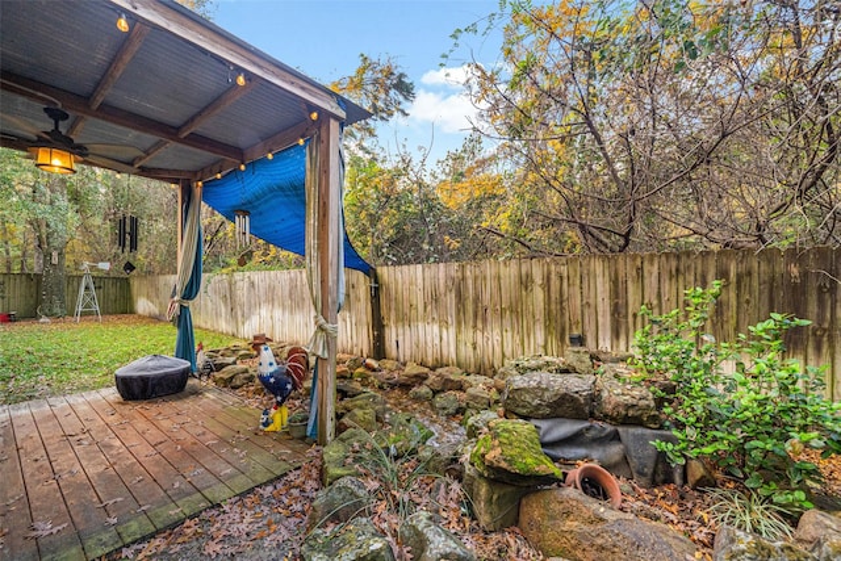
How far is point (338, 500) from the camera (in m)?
1.79
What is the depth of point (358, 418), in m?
2.79
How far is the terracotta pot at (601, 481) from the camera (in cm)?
179.8
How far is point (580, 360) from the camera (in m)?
2.76
